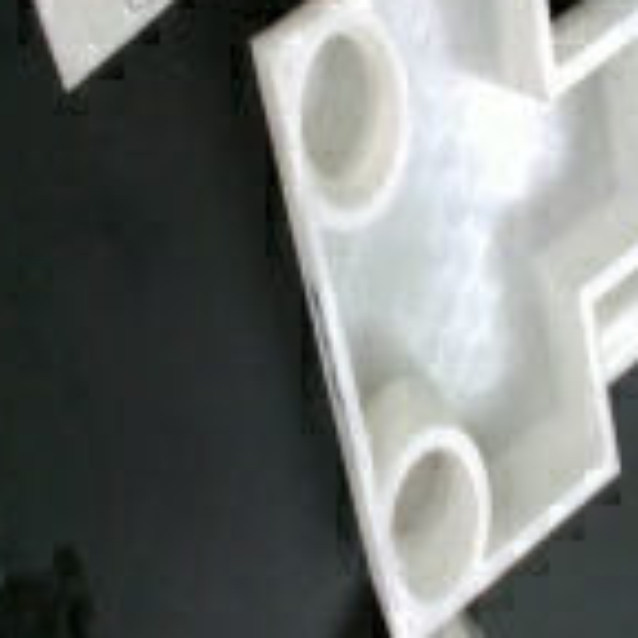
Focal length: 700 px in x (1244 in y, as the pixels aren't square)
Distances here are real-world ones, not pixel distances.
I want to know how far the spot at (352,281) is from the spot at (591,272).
Approximately 6.7 cm
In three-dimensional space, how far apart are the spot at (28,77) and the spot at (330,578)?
Approximately 11.8 cm
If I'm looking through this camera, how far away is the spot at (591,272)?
Approximately 19.4 cm
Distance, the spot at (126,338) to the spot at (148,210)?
Approximately 2.1 cm
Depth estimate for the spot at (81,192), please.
Approximately 18.8 cm
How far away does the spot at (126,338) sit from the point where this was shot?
Approximately 19.6 cm
